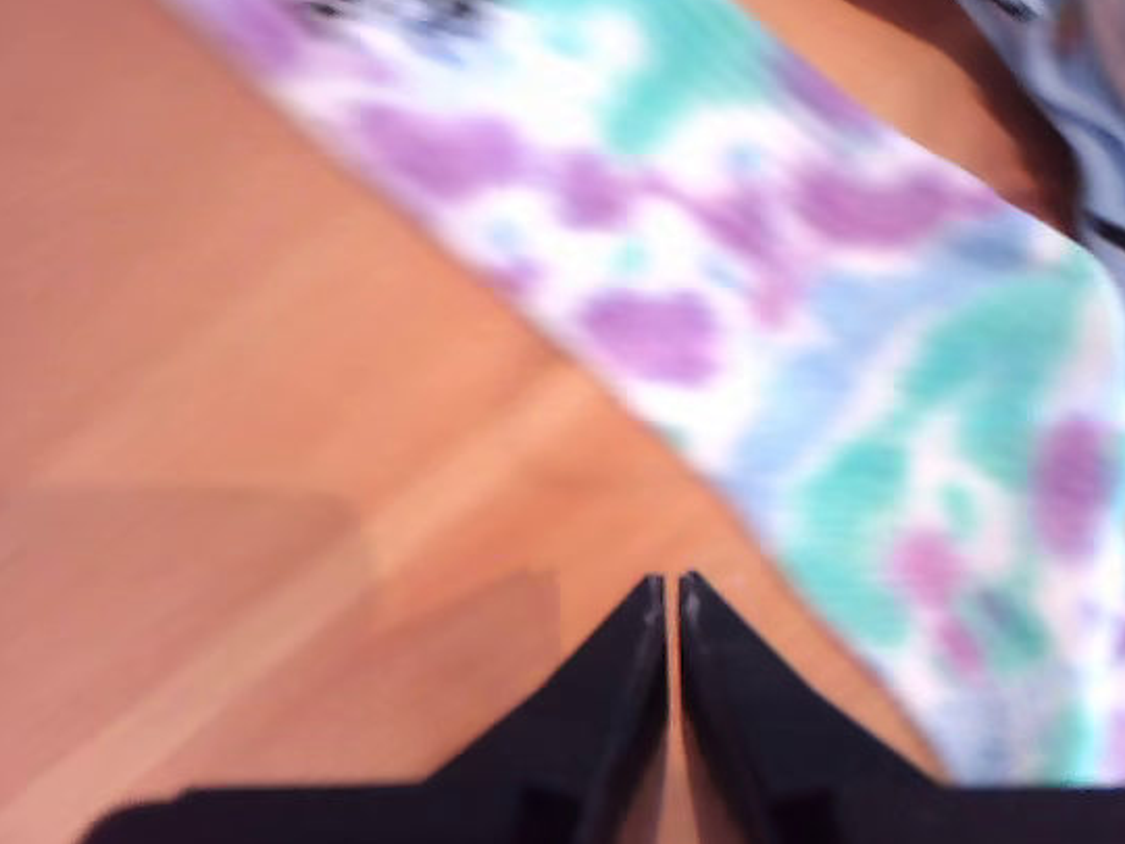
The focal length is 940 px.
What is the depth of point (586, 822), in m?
0.074
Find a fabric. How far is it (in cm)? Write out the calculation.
Position in the image: (873, 351)
Opposite edges: (632, 408), (901, 137)
Apparent span = sqrt((901 - 632)^2 + (408 - 137)^2) = 382 px
Actual span ≈ 7.4 cm
Depth = focal length * actual span / apparent span = 940 * 7.4 / 382 = 18.2 cm
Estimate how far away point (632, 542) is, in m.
0.188
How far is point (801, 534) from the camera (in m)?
0.187
